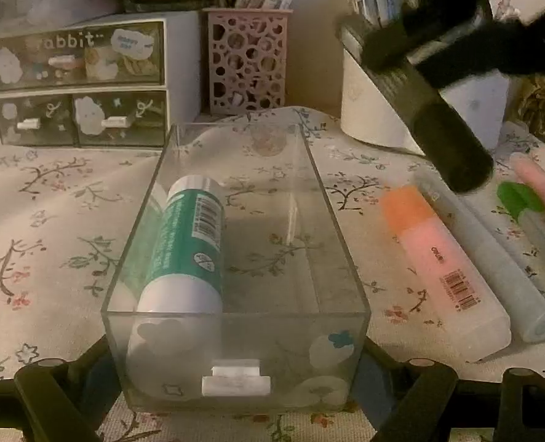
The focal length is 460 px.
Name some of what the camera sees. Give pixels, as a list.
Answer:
- clear tray (339, 253)

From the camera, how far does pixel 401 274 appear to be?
208 mm

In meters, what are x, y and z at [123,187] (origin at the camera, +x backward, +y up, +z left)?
(-0.264, 0.021, 0.088)

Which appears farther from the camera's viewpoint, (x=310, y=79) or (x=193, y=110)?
(x=310, y=79)

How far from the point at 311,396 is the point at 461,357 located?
0.223 feet

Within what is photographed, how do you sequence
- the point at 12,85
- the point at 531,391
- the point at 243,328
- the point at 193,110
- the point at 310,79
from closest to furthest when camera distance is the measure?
the point at 531,391
the point at 243,328
the point at 12,85
the point at 193,110
the point at 310,79

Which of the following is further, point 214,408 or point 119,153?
point 119,153

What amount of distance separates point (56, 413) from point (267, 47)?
0.359 meters

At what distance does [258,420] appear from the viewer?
0.136 m

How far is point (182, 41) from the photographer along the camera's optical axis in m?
0.323

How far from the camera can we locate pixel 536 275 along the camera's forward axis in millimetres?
210

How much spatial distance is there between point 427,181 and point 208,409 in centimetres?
22.4

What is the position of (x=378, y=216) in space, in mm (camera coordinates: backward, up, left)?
(-256, 3, -60)

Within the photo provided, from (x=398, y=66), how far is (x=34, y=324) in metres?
0.171

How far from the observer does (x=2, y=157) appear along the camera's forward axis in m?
0.304

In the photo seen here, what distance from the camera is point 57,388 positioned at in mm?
77

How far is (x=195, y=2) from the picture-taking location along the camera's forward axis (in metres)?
0.349

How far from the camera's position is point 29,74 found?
0.969ft
